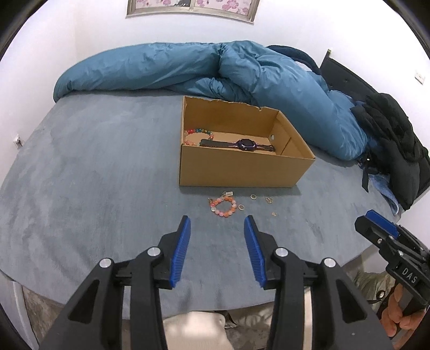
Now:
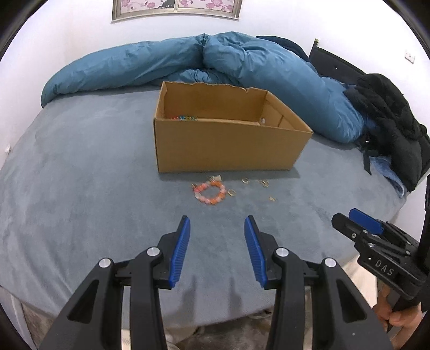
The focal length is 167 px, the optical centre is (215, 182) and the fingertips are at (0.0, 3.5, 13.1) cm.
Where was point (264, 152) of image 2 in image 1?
[271, 174]
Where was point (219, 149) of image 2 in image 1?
[234, 171]
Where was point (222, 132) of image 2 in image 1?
[238, 158]
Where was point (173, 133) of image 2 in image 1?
[196, 155]
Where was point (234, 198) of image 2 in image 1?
[244, 213]
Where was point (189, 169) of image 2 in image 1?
[206, 184]
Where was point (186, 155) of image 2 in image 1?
[205, 174]
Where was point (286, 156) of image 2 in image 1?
[290, 177]
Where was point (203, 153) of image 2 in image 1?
[220, 173]
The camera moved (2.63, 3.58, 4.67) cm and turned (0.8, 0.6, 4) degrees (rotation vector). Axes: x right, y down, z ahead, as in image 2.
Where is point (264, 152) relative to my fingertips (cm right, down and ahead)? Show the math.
In image 1: (271, 174)
Lens distortion: small
With the camera's turn undone = (271, 174) rotated by (-0.8, -0.6, -4) degrees = (268, 173)
Disparity in y = 173 - 152 = 21 px
Pixels from centre = 173 - 182 = -9 px
Depth = (focal length × move down - pixels from centre × move ahead) / disparity = (167 × 3.58 - (-9) × 4.67) / 21 = (597.86 - (-42.03)) / 21 = 639.89 / 21 = 30.5 cm
Right of the camera ≈ 9.4 cm
Down from the camera ≈ -5.7 cm
From the fingertips = (right, down, depth) - fingertips = (9.4, -5.7, 30.5) - (0.0, 3.5, 13.1) = (9.4, -9.2, 17.4) cm
Between the fingers? no
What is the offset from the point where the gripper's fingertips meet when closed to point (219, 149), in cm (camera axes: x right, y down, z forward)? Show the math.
In image 1: (234, 171)
Lens distortion: small
With the camera's turn undone = (234, 171) rotated by (-0.8, -0.6, -4) degrees = (231, 172)
Disparity in y = 172 - 149 = 23 px
Pixels from centre = 172 - 182 = -10 px
Depth = (focal length × move down - pixels from centre × move ahead) / disparity = (167 × 3.58 - (-10) × 4.67) / 23 = (597.86 - (-46.7)) / 23 = 644.56 / 23 = 28.0 cm
Right of the camera = (x - centre x) × depth / focal length = (219 - 215) × 28.0 / 167 = 0.7 cm
Down from the camera = (y - centre y) × depth / focal length = (149 - 182) × 28.0 / 167 = -5.5 cm
From the fingertips = (right, down, depth) - fingertips = (0.7, -5.5, 28.0) - (0.0, 3.5, 13.1) = (0.7, -9.0, 14.9) cm
Between the fingers? no
